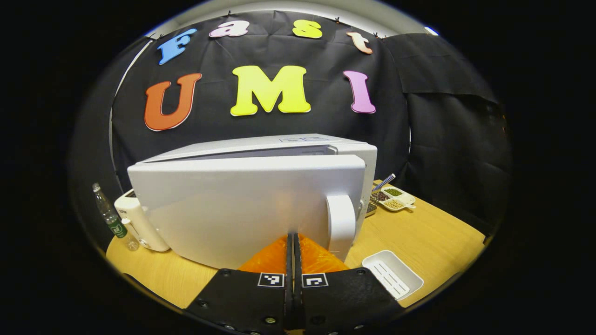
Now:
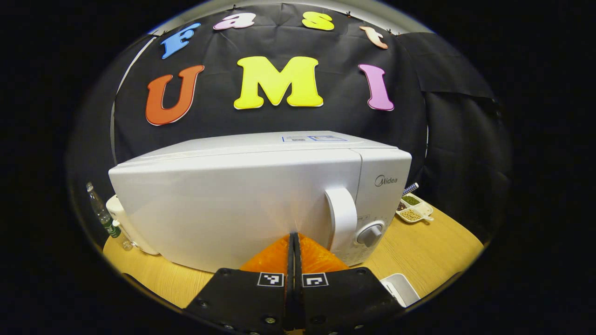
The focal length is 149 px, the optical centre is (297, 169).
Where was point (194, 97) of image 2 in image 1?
[193, 105]
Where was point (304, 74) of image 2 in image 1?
[293, 82]
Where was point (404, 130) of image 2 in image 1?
[387, 130]
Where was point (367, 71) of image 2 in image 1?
[351, 77]
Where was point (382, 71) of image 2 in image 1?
[365, 77]
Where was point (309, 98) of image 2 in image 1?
[298, 104]
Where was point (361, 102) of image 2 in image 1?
[345, 106]
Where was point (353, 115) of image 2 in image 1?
[338, 118]
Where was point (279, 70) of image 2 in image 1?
[271, 78]
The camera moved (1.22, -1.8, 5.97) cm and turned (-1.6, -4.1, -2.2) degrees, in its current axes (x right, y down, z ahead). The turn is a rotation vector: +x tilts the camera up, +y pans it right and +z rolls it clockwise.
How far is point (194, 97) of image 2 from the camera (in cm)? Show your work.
Match in image 1: (193, 105)
Lens distortion: too large to triangulate
Depth ≈ 40.5 cm
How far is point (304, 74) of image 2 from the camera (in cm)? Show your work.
Match in image 1: (293, 82)
Lens distortion: too large to triangulate
Depth ≈ 48.8 cm
